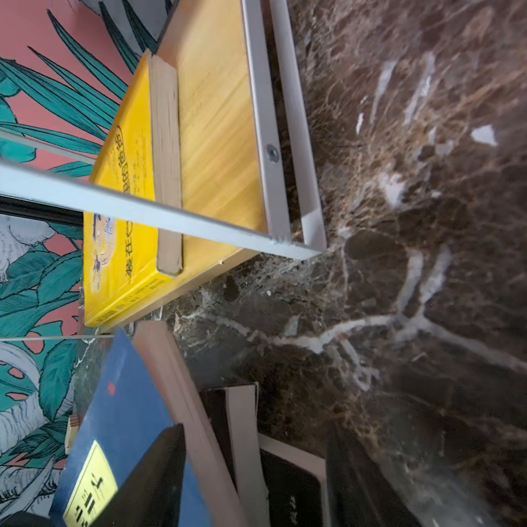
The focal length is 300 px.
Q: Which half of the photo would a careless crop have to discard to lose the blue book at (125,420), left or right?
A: left
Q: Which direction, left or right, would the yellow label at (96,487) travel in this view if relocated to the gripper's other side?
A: right
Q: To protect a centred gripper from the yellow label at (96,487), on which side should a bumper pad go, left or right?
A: left
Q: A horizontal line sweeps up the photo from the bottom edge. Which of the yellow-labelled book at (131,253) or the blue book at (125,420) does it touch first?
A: the blue book
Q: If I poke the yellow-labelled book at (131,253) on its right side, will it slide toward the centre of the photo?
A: no
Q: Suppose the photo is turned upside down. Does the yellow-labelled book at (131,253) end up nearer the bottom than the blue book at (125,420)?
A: yes
